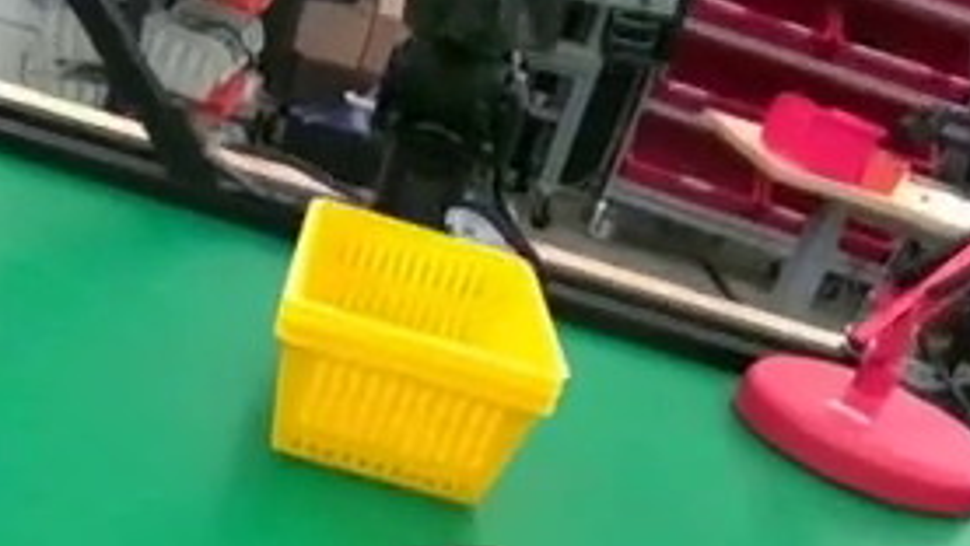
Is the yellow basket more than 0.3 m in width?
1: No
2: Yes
1
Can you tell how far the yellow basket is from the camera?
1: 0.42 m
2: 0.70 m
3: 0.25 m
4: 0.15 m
1
